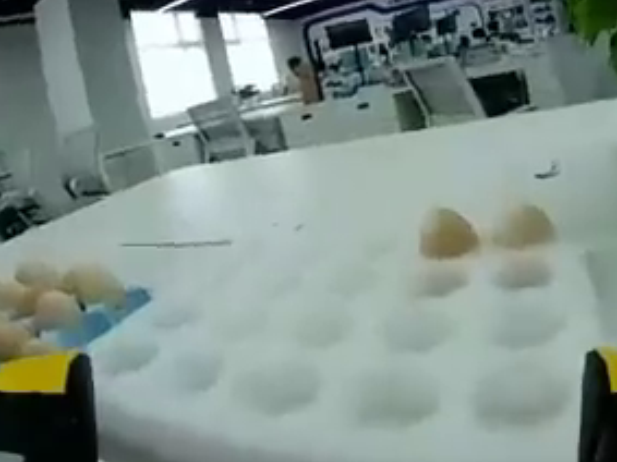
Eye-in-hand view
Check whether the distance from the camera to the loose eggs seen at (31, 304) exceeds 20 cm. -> Yes
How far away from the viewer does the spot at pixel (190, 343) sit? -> 27.3 cm
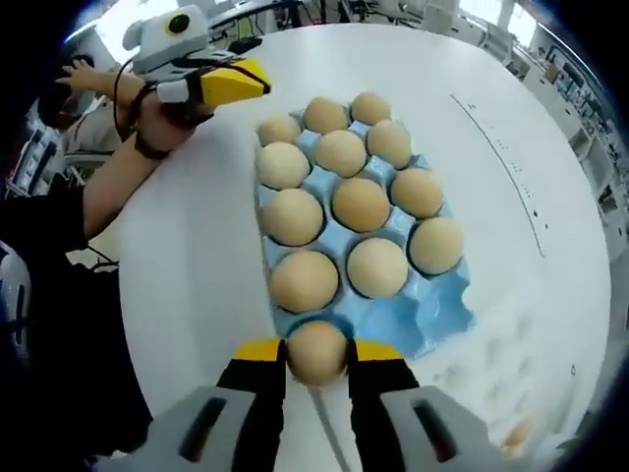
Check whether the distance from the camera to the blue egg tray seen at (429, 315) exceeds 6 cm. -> Yes
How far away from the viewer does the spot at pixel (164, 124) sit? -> 15.7 cm
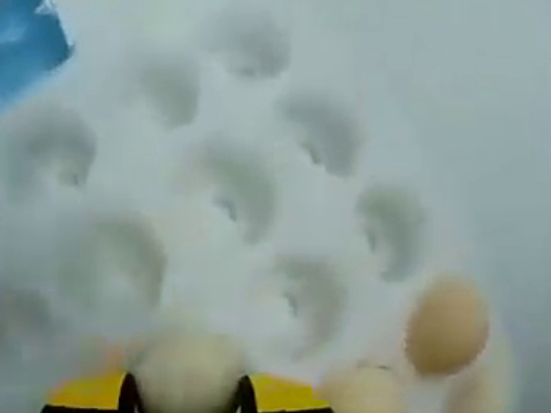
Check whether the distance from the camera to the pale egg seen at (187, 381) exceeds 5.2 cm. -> Yes
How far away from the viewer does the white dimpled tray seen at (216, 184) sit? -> 13.1 cm
